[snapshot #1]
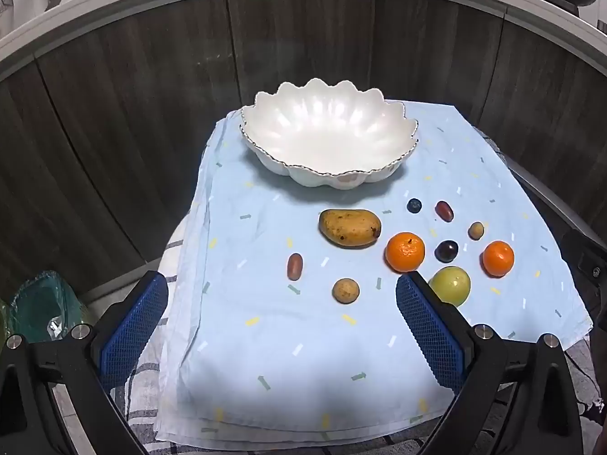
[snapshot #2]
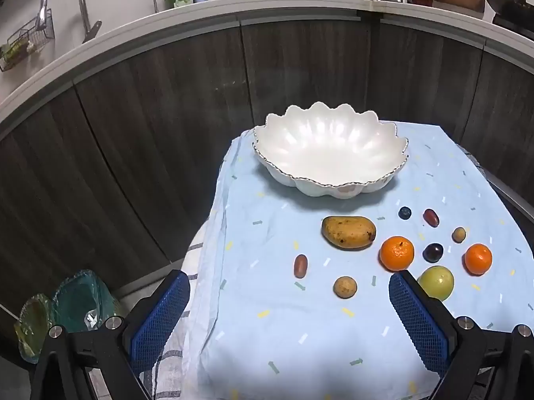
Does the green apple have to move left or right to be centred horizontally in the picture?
left
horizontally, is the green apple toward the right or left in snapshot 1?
right
